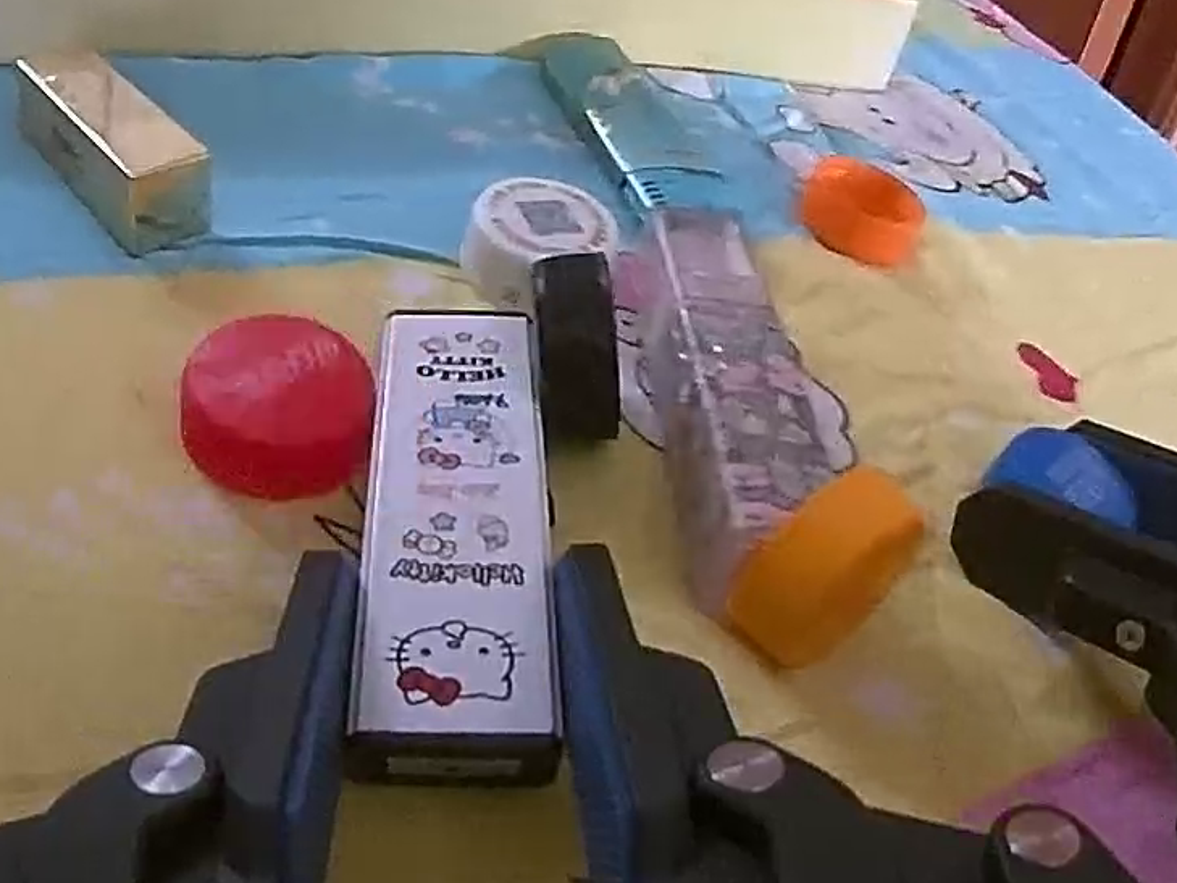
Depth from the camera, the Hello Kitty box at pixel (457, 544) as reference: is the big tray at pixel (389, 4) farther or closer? Farther.
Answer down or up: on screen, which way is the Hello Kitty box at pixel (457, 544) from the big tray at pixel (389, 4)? Down.
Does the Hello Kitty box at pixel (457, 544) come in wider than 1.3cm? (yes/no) Yes.
